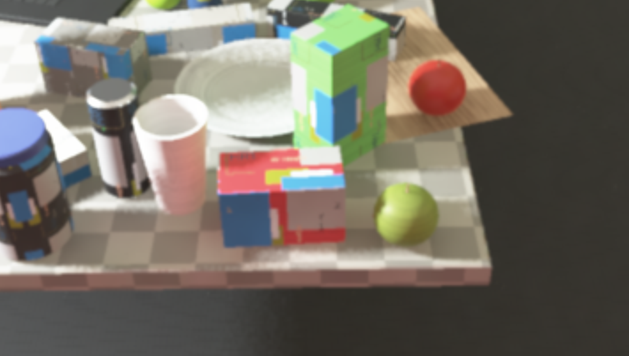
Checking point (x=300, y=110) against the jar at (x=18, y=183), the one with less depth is the jar at (x=18, y=183).
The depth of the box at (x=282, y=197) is 942 mm.
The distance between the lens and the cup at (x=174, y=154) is 958 mm.
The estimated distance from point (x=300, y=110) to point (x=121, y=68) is 244 mm.
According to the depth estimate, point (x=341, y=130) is 1043 mm from the camera.
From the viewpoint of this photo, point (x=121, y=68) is 1144 mm away.
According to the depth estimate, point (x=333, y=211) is 959 mm from the camera.
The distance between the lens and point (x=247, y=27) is 1269 mm.
